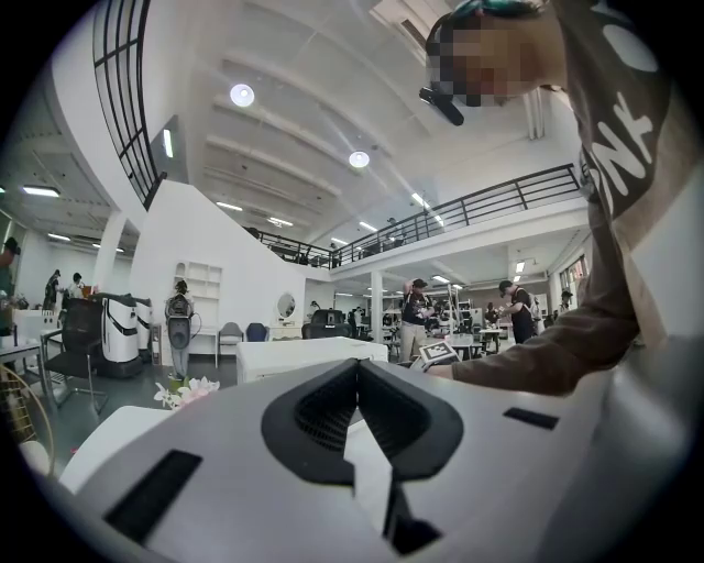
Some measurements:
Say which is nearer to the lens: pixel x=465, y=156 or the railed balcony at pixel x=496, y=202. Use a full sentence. Looking at pixel x=465, y=156 and the railed balcony at pixel x=496, y=202, the camera sits closer to the railed balcony at pixel x=496, y=202.
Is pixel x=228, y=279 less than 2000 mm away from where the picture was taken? No.
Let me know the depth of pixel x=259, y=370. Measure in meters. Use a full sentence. Pixel x=259, y=370 is at a depth of 0.284 m.
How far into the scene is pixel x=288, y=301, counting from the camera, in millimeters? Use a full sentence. The depth of pixel x=288, y=301 is 3763 mm.
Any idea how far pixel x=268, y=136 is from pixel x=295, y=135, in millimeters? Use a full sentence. The real-world distance between pixel x=268, y=136 and pixel x=295, y=135 is approximately 758 mm.
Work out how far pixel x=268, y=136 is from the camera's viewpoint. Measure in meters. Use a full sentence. Measured from the camera, pixel x=268, y=136 is 3.198 m away.
